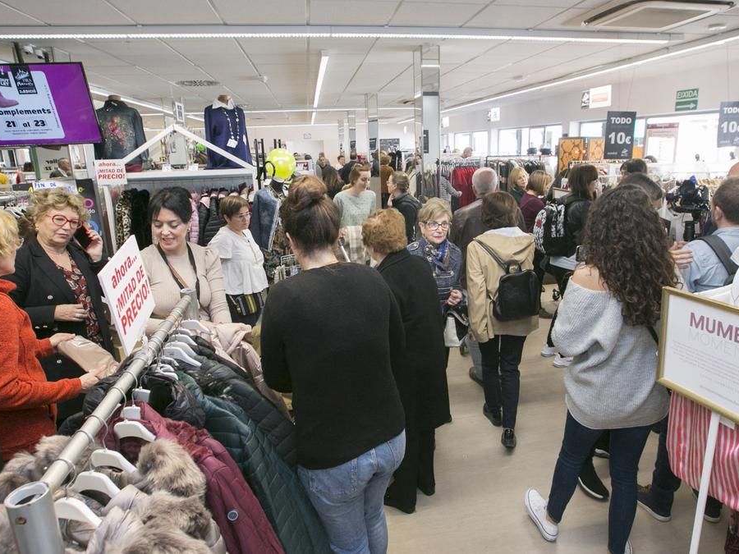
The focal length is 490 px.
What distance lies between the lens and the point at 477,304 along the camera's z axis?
9.73 ft

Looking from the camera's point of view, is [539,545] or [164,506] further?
[539,545]

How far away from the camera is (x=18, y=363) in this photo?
1.56 meters

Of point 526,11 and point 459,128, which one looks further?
point 459,128

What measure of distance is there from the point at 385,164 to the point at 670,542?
765 cm

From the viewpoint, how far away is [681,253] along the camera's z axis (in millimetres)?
2242

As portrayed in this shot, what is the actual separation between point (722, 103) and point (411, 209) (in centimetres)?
614

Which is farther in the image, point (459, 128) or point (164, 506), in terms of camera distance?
point (459, 128)

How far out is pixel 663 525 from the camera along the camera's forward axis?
2481 mm

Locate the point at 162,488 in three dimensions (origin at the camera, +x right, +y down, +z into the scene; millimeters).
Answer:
(-425, 435, 1011)

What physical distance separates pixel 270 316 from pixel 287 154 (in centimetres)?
388

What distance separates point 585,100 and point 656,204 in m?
8.79

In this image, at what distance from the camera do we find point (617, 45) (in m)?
7.08

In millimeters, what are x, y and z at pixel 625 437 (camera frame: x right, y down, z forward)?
(1070, 669, 2029)

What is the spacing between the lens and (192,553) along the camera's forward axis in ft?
2.84

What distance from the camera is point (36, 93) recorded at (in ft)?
12.0

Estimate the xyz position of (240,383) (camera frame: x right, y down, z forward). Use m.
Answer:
(-0.39, 0.32, 1.49)

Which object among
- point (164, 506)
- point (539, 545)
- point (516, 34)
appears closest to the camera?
point (164, 506)

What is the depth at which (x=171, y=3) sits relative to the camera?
4662mm

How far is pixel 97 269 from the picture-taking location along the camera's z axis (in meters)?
2.70

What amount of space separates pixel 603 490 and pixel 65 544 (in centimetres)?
263

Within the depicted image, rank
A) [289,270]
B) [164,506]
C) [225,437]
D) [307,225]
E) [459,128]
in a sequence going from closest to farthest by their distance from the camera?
1. [164,506]
2. [225,437]
3. [307,225]
4. [289,270]
5. [459,128]

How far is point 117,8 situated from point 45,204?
3.40m
